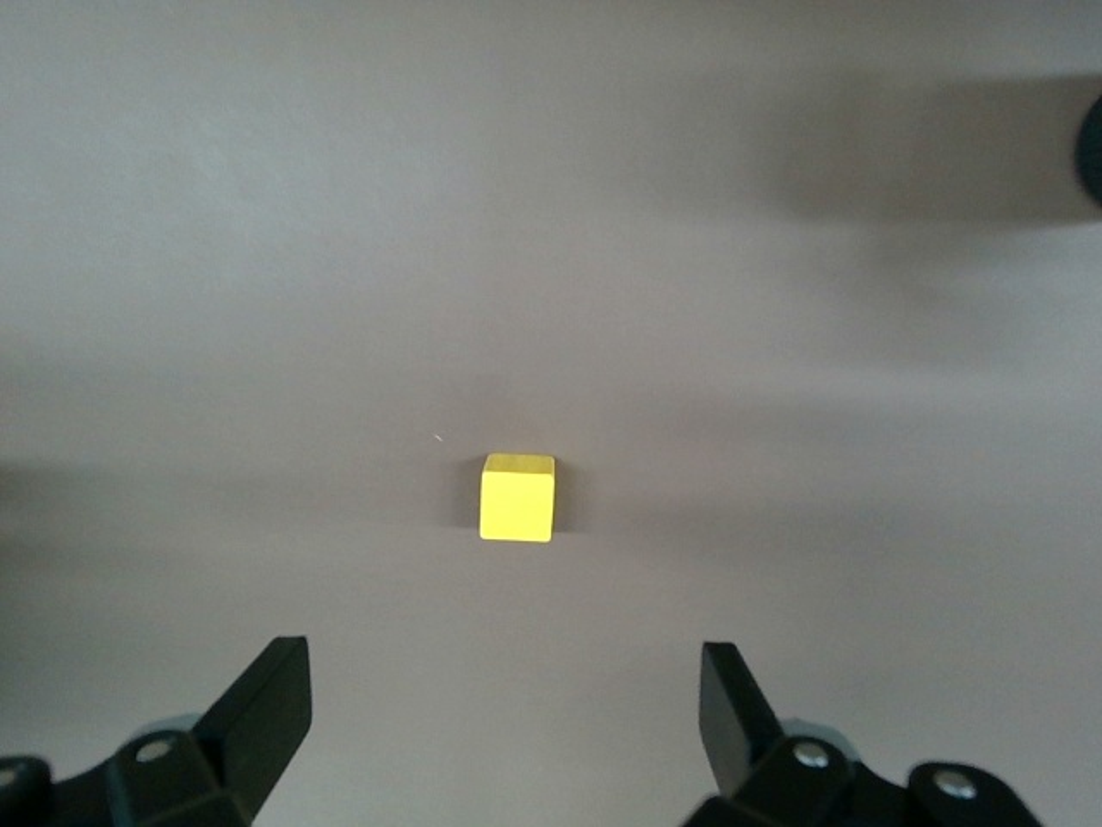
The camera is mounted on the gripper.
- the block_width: 2 in
